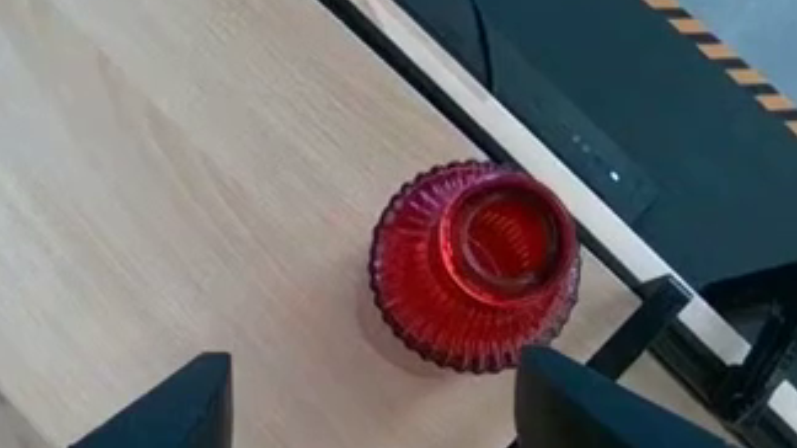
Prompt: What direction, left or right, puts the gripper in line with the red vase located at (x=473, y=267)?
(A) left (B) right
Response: (B) right

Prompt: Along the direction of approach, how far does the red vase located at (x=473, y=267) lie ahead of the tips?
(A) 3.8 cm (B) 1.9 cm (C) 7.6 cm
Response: (C) 7.6 cm

